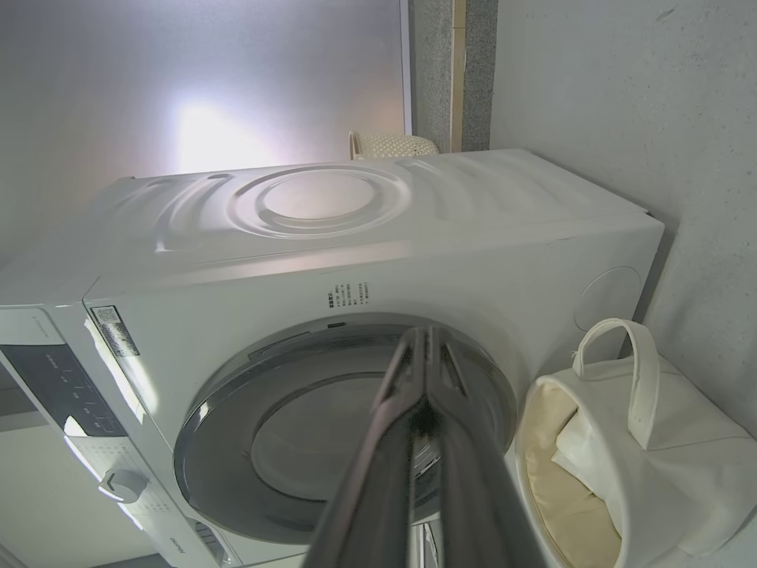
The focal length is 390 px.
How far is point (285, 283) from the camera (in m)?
0.386
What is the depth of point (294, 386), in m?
0.456
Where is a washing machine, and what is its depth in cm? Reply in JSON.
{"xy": [193, 324], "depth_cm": 38.3}
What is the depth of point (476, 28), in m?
0.829
